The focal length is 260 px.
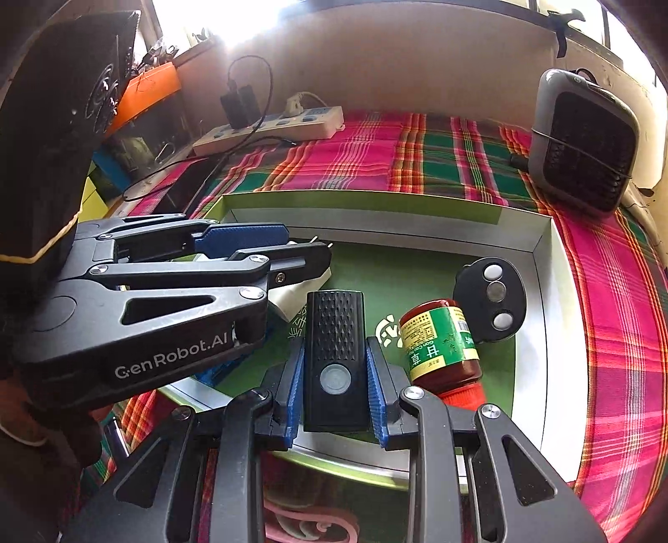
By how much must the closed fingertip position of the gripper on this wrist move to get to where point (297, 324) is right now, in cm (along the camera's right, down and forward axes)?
(-2.1, -1.1, 1.6)

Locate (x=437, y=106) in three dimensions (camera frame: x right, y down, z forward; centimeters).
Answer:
(15.9, -26.4, 30.1)

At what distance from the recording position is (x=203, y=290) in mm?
67

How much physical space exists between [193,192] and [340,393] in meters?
0.279

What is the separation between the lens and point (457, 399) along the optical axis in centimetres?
8.3

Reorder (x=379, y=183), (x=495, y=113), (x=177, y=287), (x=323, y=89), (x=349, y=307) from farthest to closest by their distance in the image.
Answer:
1. (x=323, y=89)
2. (x=495, y=113)
3. (x=379, y=183)
4. (x=349, y=307)
5. (x=177, y=287)

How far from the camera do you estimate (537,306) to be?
0.120m

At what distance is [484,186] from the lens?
0.649 feet

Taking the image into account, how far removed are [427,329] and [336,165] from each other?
0.207m

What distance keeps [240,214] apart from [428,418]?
195 mm

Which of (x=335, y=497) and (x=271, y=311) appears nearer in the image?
(x=335, y=497)

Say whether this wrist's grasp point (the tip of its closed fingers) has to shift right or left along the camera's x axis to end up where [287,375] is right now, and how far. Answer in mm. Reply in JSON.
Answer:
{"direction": "left", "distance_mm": 18}

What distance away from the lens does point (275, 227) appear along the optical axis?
15.1 centimetres

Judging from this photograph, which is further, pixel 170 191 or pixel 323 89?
pixel 323 89

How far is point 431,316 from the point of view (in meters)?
0.102

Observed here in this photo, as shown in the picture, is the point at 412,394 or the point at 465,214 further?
the point at 465,214

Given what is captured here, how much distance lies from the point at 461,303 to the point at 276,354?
0.342 feet

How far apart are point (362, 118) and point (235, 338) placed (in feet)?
1.229

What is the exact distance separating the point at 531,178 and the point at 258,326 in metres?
0.282

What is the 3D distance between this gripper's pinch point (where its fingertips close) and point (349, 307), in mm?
27

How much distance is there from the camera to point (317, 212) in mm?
173

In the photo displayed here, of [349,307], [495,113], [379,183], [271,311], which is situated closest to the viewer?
[349,307]

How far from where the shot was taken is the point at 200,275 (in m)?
0.075

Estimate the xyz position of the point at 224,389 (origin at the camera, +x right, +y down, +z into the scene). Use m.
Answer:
(-0.061, 0.062, 0.127)

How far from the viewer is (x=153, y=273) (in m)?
0.067

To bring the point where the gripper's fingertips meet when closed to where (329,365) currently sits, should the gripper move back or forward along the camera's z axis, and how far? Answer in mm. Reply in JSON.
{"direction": "back", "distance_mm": 24}

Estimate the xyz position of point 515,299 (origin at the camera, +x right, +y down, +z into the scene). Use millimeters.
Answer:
(90, 10, 103)
